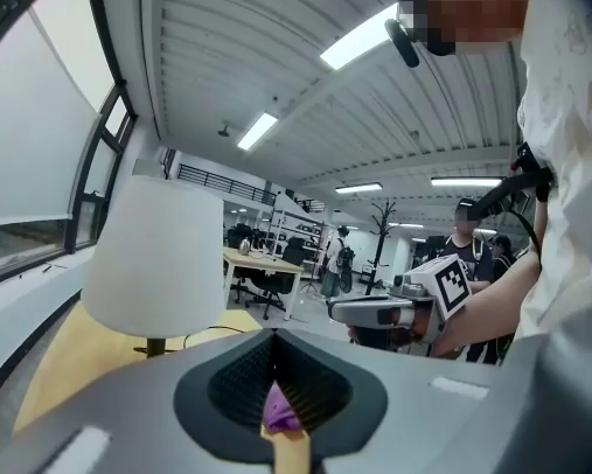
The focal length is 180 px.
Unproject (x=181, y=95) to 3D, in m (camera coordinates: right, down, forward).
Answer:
(-1.656, -2.210, 1.925)

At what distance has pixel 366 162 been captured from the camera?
3.300 metres

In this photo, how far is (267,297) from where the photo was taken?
2491 mm

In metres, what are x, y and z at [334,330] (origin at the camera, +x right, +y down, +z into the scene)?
(0.584, 1.352, 2.371)

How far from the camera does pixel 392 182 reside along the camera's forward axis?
3.752 metres

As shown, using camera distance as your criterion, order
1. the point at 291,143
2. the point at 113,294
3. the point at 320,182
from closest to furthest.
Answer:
the point at 113,294
the point at 291,143
the point at 320,182

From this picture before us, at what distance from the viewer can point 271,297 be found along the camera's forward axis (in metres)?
2.434

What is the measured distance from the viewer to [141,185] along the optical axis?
0.489 ft

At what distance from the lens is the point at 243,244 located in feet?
7.296

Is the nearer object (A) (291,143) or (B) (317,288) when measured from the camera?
(A) (291,143)

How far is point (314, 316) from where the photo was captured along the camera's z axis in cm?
267.6

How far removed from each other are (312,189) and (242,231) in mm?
2743

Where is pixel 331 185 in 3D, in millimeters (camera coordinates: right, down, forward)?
(884, -1292, 4330)

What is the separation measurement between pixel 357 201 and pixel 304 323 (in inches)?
149.11

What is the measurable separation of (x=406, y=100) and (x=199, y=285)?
2565mm

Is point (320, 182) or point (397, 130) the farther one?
point (320, 182)

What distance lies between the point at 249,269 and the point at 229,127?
8.557 feet

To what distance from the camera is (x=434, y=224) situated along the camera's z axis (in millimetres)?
4669

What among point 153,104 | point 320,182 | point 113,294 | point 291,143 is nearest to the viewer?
point 113,294

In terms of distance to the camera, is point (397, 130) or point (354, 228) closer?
point (397, 130)

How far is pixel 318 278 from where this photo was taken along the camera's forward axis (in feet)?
15.611

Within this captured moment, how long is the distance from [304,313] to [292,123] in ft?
9.995

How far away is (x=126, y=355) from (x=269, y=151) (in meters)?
3.990
